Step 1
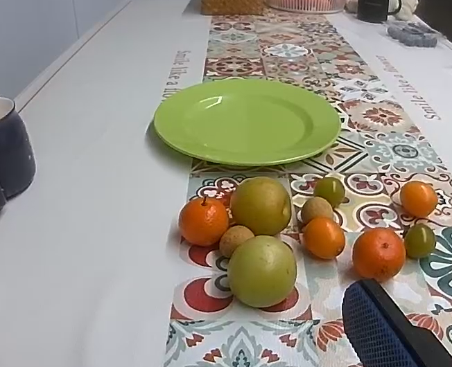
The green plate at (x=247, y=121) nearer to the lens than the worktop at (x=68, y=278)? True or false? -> false
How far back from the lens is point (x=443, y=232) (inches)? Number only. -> 14.1
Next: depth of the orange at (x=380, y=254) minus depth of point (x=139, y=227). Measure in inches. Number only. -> -2.7
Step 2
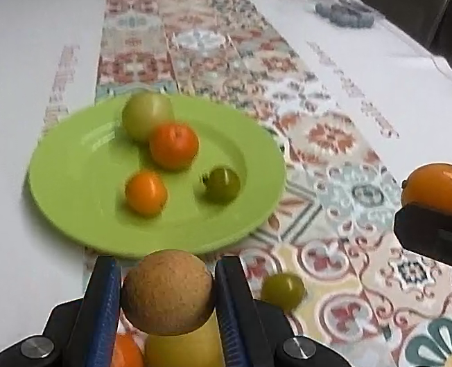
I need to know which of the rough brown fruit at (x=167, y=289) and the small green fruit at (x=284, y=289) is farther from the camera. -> small green fruit
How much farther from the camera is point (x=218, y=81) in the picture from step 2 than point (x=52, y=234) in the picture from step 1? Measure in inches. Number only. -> 6.7
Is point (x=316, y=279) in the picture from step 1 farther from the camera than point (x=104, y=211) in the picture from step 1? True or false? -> false
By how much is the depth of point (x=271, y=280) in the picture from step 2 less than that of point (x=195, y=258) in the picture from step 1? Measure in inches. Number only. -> 2.5
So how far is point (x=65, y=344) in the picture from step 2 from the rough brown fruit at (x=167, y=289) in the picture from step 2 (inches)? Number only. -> 1.4
